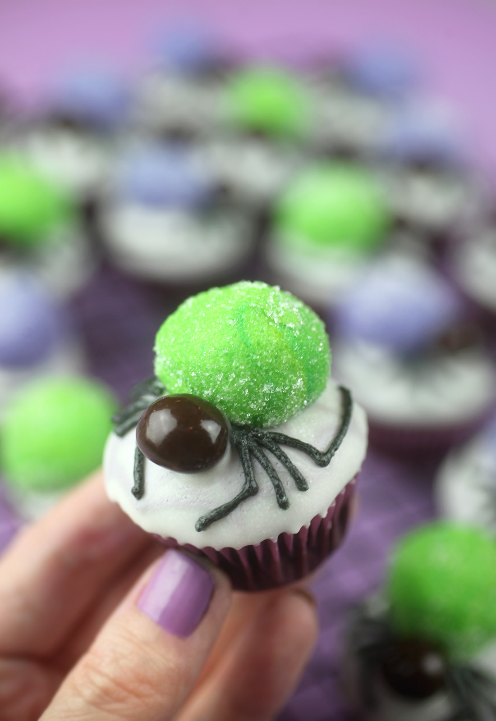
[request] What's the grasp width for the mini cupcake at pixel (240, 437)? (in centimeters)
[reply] Approximately 4.1 cm.
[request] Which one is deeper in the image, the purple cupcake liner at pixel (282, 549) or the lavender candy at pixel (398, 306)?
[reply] The lavender candy.
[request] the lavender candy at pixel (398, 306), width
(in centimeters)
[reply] Approximately 2.6 cm.
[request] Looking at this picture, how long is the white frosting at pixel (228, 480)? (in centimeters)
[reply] Approximately 3.9 cm.
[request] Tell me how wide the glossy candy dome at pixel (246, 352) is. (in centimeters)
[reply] Approximately 2.7 cm.
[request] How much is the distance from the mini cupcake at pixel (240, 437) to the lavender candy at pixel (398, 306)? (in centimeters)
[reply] Approximately 12.2 cm.
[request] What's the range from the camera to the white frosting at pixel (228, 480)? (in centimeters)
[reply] Approximately 16.3 cm.
